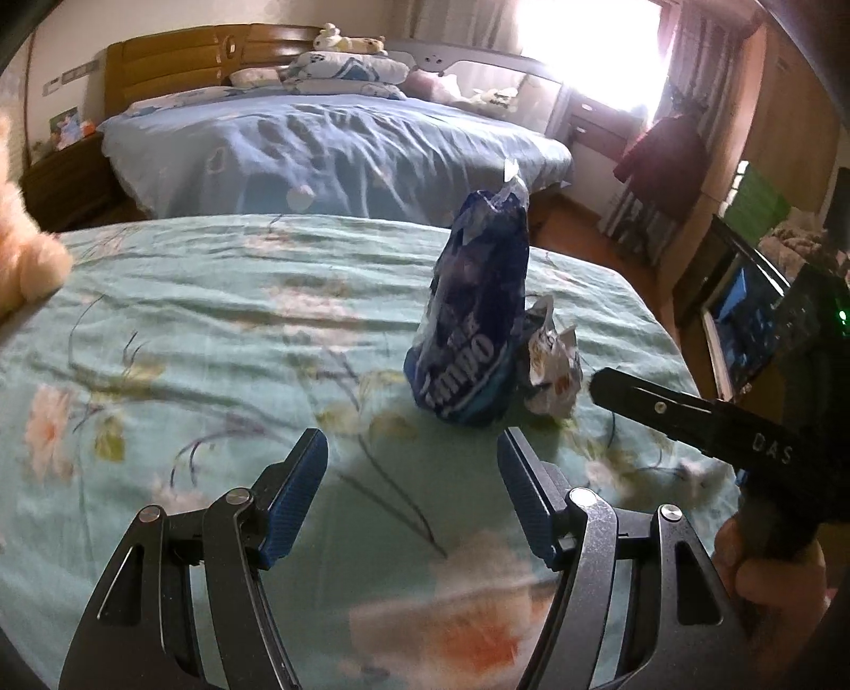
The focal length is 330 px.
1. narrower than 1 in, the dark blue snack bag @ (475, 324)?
no
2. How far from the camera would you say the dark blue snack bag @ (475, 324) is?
0.13 m
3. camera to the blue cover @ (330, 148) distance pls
0.37 m
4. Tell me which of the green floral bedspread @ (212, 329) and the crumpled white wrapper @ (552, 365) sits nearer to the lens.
the crumpled white wrapper
